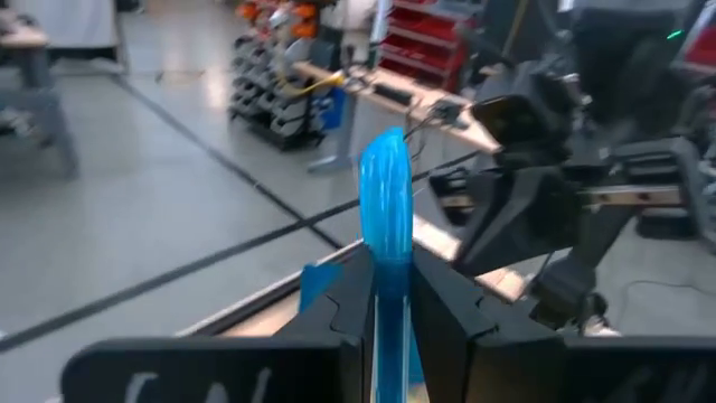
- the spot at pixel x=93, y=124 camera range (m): 3.0
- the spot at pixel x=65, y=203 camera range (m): 2.1
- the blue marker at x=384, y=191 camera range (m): 0.1
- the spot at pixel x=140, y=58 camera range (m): 4.7
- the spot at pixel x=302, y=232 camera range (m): 2.3
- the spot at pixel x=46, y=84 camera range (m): 2.0
